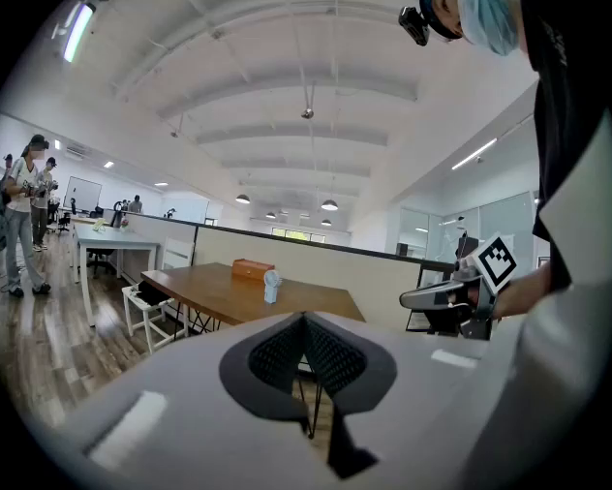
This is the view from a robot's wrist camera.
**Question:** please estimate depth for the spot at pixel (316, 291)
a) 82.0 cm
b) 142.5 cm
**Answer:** a)

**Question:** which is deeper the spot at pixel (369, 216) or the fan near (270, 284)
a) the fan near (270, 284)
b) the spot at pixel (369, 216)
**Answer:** b)

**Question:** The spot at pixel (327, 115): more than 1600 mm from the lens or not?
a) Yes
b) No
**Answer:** a)

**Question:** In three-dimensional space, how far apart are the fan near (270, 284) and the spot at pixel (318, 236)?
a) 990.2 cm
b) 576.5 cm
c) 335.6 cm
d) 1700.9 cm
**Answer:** b)

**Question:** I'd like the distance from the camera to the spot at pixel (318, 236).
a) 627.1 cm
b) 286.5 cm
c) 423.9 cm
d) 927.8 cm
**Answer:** a)

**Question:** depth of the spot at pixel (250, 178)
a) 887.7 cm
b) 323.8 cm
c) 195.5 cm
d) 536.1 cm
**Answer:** d)

